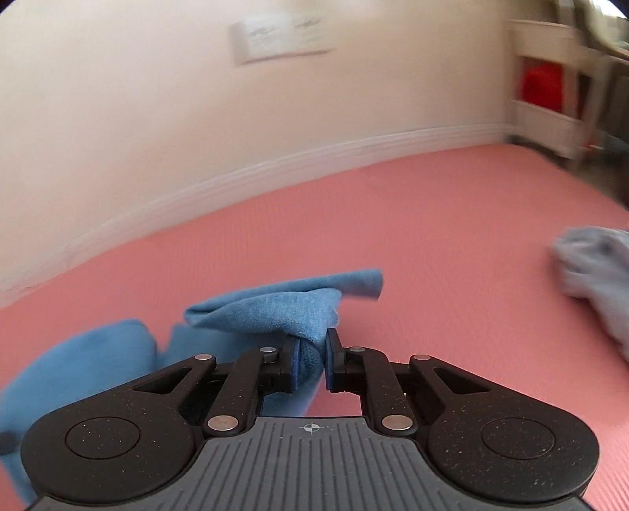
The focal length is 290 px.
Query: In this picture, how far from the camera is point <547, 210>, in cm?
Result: 41.4 cm
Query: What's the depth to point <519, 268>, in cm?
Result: 31.6 cm
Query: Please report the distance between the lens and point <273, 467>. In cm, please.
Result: 4.6 cm
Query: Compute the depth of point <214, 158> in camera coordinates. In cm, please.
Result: 51.3 cm
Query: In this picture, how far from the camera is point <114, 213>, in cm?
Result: 48.5 cm
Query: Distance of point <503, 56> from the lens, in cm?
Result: 54.9 cm
